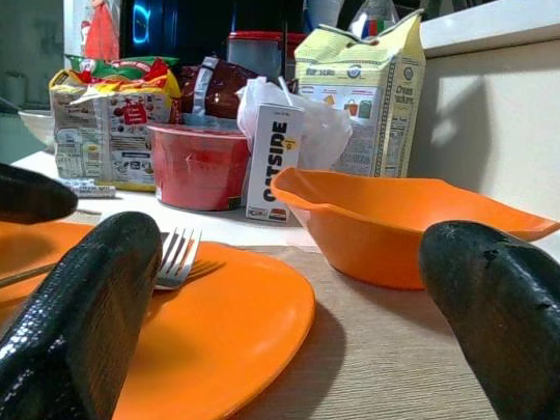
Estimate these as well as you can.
What's the depth of the plate at x=220, y=325 in this frame?

20.0 cm

So how far away from us is the spot at pixel x=398, y=87 in this picture?

46.8 cm

is the spot at pixel x=172, y=12 behind the spot at pixel x=504, y=355 depth-wise

yes

The spot at pixel x=228, y=106 is how far from the camera?

52.9 cm

Farther one, the spot at pixel x=406, y=300 or the spot at pixel x=392, y=400?

the spot at pixel x=406, y=300

please estimate depth for the spot at pixel x=269, y=177

42.0 cm

Q: distance between the plate at x=220, y=325 and the spot at pixel x=228, y=106?

38.1 cm

Please estimate how far the spot at pixel x=406, y=300 lies from the spot at pixel x=269, y=177.

19.7 cm

